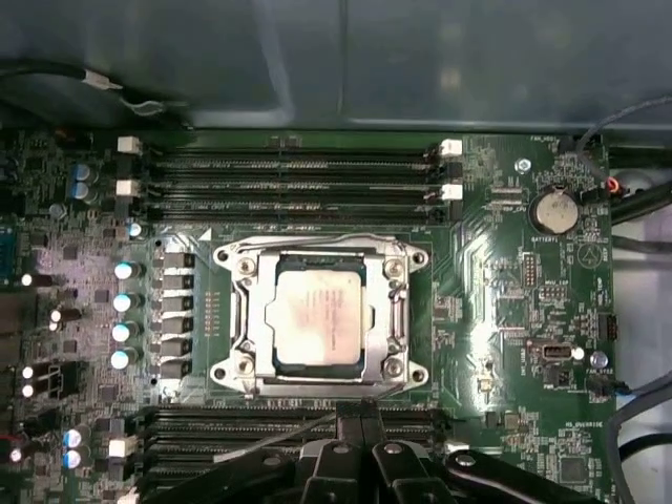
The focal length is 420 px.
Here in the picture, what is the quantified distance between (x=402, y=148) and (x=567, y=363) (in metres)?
0.131

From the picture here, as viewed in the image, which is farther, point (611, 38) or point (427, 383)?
point (427, 383)

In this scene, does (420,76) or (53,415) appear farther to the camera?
(53,415)

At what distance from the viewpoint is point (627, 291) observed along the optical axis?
0.216 metres

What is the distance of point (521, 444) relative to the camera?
0.197 metres

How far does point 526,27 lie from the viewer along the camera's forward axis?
125mm

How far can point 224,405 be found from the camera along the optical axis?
0.196 metres

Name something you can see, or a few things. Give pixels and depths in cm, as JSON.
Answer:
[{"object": "green motherboard", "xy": [503, 273], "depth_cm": 20.2}]

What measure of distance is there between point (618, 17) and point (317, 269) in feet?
0.461

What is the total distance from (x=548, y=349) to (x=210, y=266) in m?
0.162

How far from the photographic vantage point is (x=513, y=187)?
0.204 metres

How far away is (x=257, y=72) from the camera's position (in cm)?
15.8

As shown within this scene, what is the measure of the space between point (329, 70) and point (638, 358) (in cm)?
21.0

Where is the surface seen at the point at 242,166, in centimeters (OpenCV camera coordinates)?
(-4.5, -4.4, 20.3)

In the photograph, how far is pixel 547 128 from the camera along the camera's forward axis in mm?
202

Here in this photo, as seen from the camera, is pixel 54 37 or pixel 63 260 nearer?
pixel 54 37

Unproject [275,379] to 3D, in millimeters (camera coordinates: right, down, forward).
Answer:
(-27, 58, 196)

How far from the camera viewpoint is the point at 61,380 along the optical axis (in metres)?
0.188
